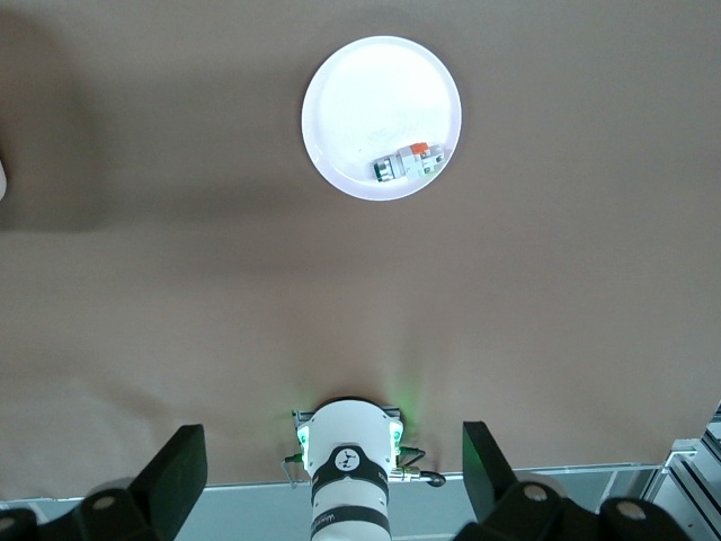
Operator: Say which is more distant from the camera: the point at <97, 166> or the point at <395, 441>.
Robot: point at <395, 441>
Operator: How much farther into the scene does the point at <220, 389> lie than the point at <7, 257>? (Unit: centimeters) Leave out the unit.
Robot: 13.6
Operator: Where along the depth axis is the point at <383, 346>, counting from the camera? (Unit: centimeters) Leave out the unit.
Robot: 69.1
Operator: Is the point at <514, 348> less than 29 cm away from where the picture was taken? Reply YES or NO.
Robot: NO.
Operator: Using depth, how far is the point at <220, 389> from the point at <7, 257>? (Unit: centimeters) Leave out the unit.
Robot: 35.7
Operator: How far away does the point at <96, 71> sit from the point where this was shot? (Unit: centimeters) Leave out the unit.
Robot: 48.1
